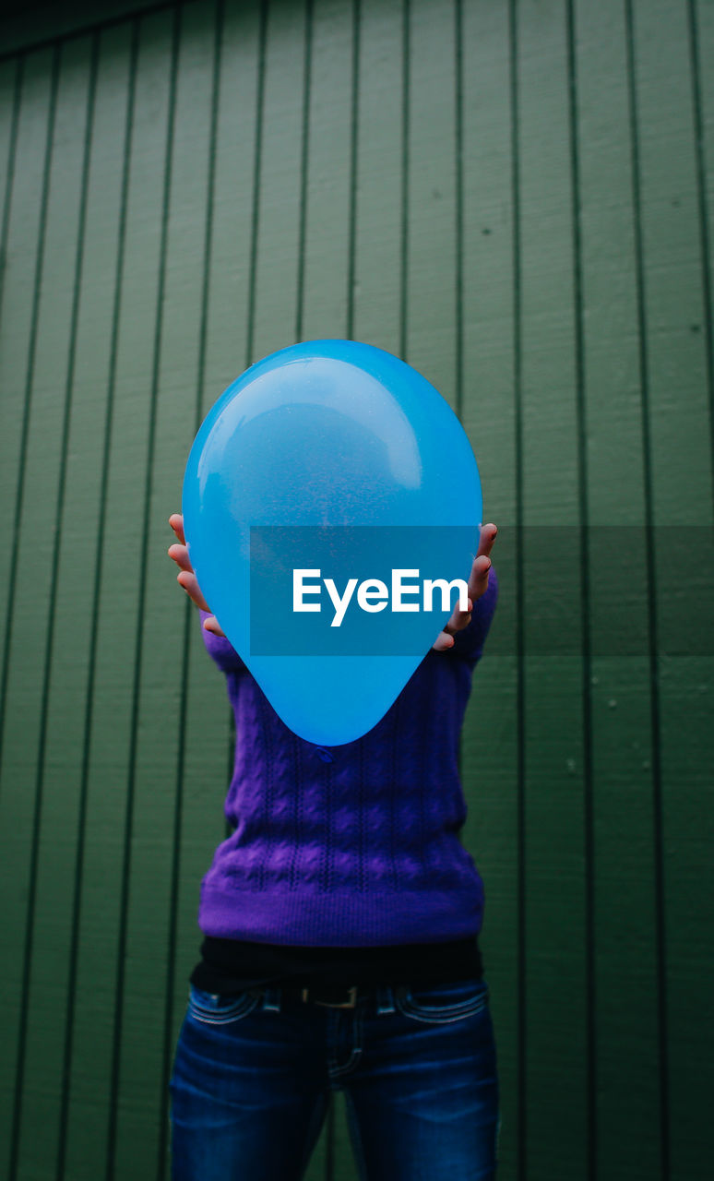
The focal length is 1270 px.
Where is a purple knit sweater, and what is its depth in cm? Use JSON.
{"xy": [351, 817], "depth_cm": 121.3}
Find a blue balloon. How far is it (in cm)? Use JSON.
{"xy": [332, 528], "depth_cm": 109.9}
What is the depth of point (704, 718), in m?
1.710
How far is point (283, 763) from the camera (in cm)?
123.2
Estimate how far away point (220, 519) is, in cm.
112.9
